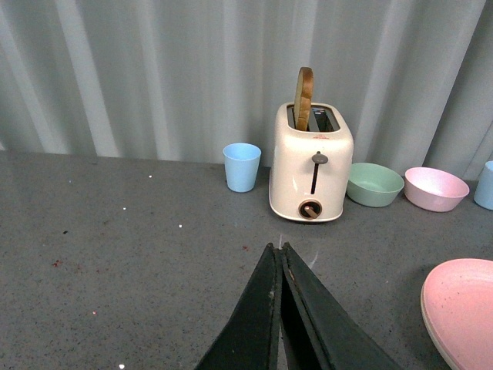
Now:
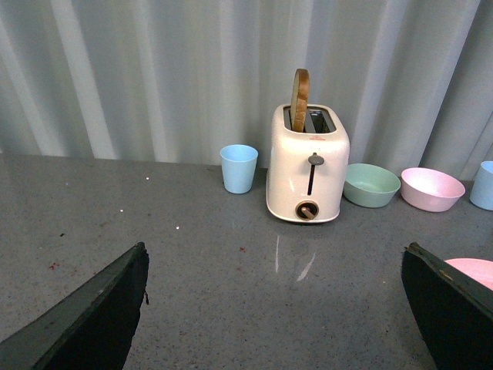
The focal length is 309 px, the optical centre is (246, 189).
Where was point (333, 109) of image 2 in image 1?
[337, 108]
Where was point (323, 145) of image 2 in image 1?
[326, 144]
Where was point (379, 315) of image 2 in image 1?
[382, 315]
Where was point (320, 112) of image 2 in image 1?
[323, 110]
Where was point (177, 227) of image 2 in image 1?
[180, 225]
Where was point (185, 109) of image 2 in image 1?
[188, 107]
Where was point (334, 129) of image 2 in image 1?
[338, 127]
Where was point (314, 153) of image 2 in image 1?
[318, 152]
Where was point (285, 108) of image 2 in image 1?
[288, 106]
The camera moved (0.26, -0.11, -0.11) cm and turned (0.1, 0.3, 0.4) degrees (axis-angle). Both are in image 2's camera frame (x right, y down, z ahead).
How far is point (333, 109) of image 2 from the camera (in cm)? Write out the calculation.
Same point in image 1: (337, 108)
Lens distortion: small
Without the rotation = (337, 108) rotated by (-0.1, -0.3, -0.4) degrees = (335, 108)
Shift in x = 335 - 333 = 2 px, too small to triangulate
Depth ≈ 69.4 cm
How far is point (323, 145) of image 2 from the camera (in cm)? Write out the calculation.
Same point in image 1: (326, 144)
Lens distortion: small
Without the rotation = (326, 144) rotated by (-0.1, -0.3, -0.4) degrees = (324, 144)
Shift in x = 324 - 323 = 1 px, too small to triangulate
Depth ≈ 47.9 cm
